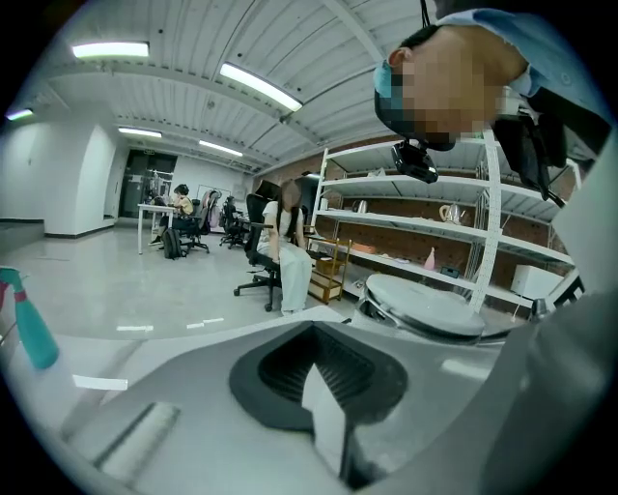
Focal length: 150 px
Query: i need the depth for the spot at [230, 270]
Use m.
Result: 1.83
Query: If I'm looking through this camera, how far away is the spot at [446, 238] (m)?
Result: 1.32
Query: nearer the camera? the spot at [238, 235] or the spot at [432, 158]
Result: spot at [432, 158]
Query: Which of the spot at [341, 141] and the spot at [179, 201] is the camera farther from?
Result: spot at [341, 141]
Query: Less than 3 metres from the camera: is that where the spot at [309, 228] is? True or false?
Result: True
Query: what's the real distance the spot at [238, 235] to the spot at [432, 158]
Use m.
Result: 3.90
